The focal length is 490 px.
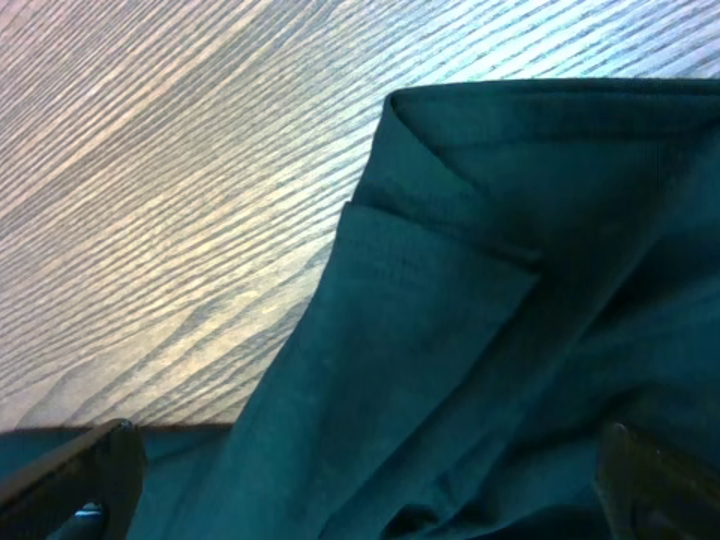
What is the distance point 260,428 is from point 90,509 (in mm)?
123

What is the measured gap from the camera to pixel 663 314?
0.16 m

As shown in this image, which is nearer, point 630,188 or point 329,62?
point 630,188

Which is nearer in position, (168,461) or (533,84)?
(533,84)

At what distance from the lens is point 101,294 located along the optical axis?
0.833 feet

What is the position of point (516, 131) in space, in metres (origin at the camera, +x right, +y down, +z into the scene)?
(0.055, -0.049, 0.169)

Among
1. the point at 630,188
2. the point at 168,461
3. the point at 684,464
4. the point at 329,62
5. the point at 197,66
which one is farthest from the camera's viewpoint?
the point at 168,461

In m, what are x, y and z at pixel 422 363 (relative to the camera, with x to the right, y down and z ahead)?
(0.024, 0.035, 0.182)

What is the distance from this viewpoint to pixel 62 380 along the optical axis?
272 millimetres

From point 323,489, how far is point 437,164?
0.14m

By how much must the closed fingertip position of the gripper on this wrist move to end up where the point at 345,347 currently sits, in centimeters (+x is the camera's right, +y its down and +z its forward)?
(-0.7, -0.4, 9.6)

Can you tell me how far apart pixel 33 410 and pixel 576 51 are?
32.9cm

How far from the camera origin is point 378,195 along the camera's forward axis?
188mm

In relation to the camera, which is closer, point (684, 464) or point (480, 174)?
point (684, 464)

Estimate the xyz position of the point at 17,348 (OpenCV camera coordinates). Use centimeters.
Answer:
(-19.8, 4.5, 28.3)

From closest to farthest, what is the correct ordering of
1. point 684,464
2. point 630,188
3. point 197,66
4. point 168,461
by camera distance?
point 684,464 → point 630,188 → point 197,66 → point 168,461

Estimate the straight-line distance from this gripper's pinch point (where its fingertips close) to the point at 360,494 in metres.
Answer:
0.11

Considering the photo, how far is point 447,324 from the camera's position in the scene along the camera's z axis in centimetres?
17.9

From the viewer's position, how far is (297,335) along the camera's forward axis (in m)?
0.20

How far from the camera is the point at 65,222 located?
0.26m

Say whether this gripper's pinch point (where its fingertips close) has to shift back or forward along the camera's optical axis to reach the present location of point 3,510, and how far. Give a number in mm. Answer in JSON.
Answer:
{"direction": "back", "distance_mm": 33}

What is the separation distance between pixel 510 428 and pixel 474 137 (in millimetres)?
107

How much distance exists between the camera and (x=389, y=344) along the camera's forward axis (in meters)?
0.19

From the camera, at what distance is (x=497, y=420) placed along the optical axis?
0.18 metres

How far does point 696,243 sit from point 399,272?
9.9cm

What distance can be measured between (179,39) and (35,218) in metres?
0.13

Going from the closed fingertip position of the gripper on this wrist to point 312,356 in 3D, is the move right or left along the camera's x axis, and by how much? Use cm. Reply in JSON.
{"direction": "left", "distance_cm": 2.0}
